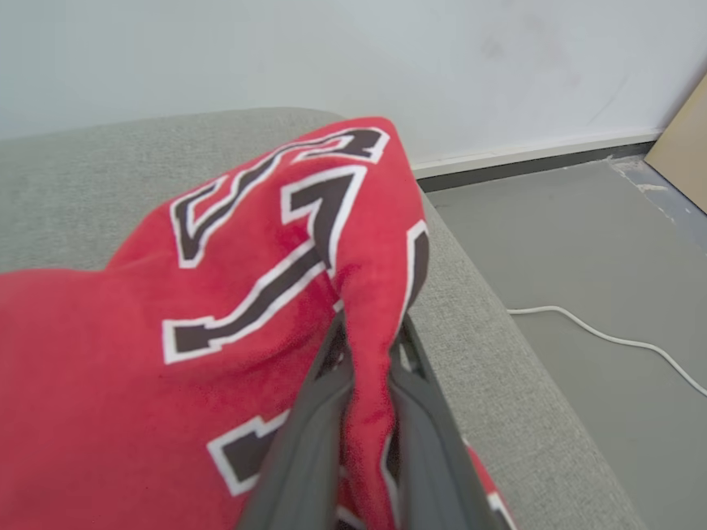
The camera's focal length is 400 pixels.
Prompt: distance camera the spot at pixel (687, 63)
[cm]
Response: 70.0 centimetres

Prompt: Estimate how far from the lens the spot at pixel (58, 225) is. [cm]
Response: 21.6 centimetres

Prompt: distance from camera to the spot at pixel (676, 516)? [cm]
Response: 44.7 centimetres

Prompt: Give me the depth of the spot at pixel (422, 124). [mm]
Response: 643 millimetres

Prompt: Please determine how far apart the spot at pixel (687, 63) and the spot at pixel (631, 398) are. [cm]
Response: 64.3 centimetres

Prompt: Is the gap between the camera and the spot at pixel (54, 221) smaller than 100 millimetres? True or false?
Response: false

